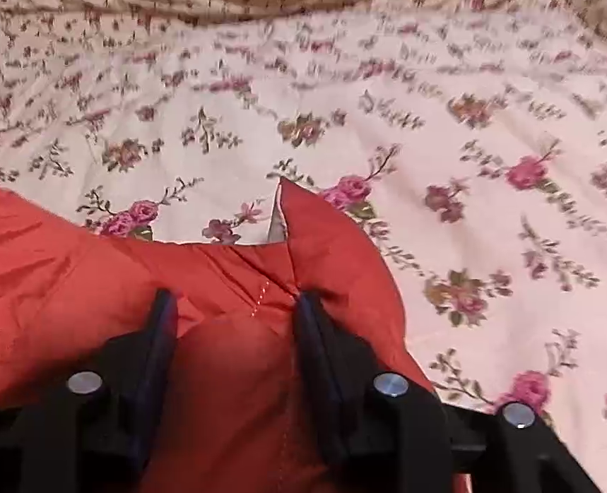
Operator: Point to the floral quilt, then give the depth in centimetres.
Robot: (480, 148), 21.4 centimeters
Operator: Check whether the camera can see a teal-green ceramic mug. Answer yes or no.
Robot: No
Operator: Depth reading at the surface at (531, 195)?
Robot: 19.2 centimeters
